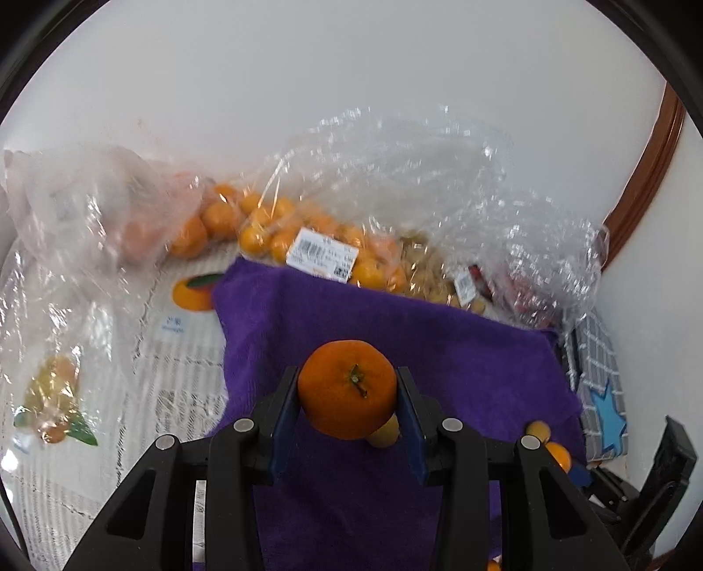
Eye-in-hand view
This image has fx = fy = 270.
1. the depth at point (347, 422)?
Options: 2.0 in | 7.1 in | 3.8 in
3.8 in
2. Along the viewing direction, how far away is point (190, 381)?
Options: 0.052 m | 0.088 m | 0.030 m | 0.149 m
0.149 m
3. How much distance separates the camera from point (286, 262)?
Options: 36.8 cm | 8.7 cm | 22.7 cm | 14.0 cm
22.7 cm
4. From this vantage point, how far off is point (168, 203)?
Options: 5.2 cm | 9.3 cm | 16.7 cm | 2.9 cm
16.7 cm
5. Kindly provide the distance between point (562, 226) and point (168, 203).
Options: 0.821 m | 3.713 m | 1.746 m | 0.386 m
0.386 m
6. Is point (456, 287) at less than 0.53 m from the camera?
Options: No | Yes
Yes
